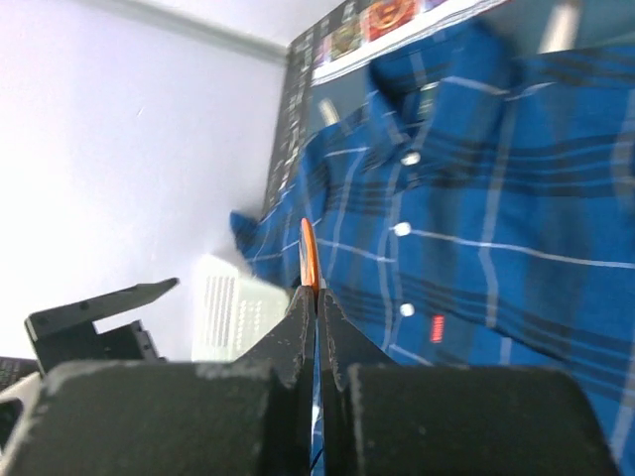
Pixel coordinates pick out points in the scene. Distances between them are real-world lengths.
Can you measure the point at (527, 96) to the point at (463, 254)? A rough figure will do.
0.13 metres.
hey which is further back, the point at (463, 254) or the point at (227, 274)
The point at (227, 274).
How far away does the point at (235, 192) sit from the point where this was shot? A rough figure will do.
0.91 metres.
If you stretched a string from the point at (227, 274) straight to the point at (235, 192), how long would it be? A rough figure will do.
0.19 metres.
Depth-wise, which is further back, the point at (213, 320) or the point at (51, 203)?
The point at (213, 320).
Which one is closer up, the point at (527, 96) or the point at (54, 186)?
The point at (527, 96).
